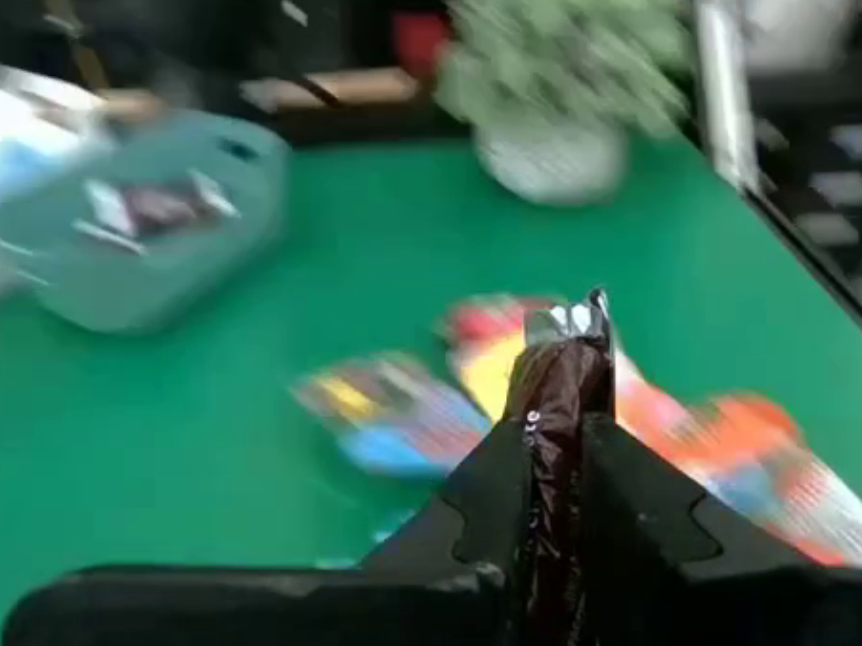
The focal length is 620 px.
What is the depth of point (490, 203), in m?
0.420
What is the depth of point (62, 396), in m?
0.294
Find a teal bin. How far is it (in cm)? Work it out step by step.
Pixel: (113, 291)
Endpoints: (31, 287), (285, 159)
Size in pixels = sqrt((285 - 31)^2 + (287 - 159)^2) = 284 px
Physical size: about 15.2 cm
Depth = focal length * physical size / size in pixels = 620 * 15.2 / 284 = 33.2 cm
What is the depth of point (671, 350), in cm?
30.5
